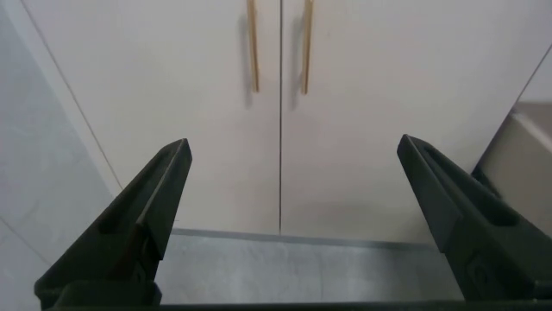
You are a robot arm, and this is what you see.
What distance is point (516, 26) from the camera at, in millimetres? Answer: About 389 millimeters from the camera.
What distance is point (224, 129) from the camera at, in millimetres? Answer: About 549 millimeters from the camera.
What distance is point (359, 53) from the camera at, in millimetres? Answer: About 432 millimeters from the camera.
